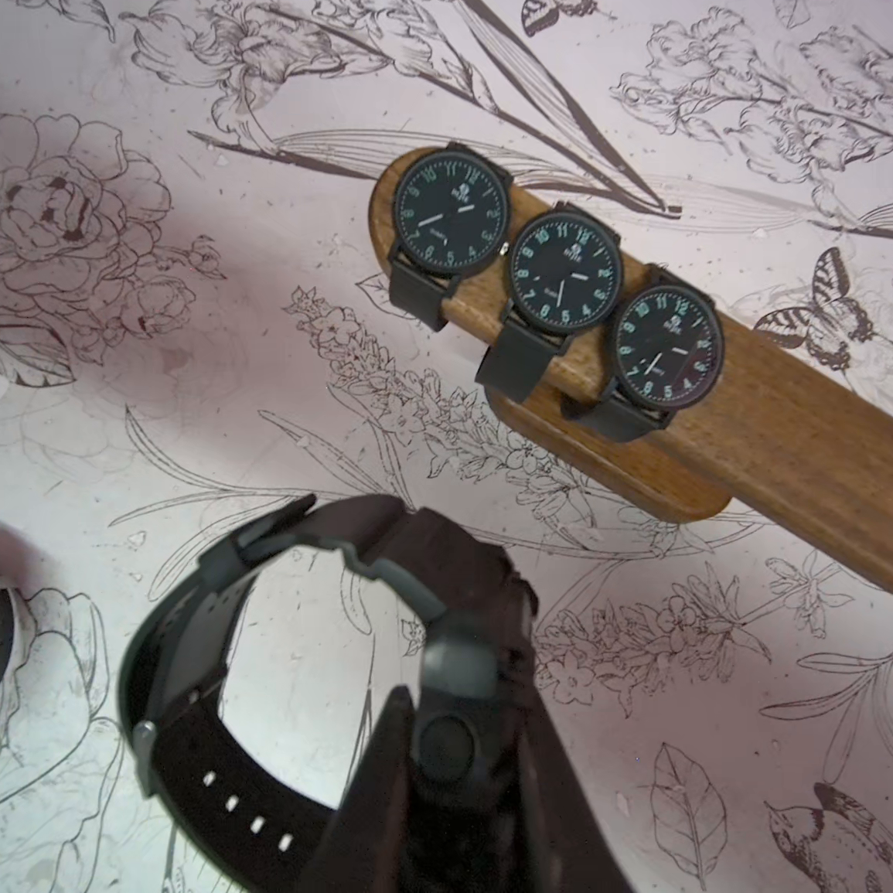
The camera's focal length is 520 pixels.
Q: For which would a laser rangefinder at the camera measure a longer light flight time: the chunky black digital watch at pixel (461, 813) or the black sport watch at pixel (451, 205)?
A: The black sport watch
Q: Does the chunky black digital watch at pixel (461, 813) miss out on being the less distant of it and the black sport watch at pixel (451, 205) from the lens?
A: No
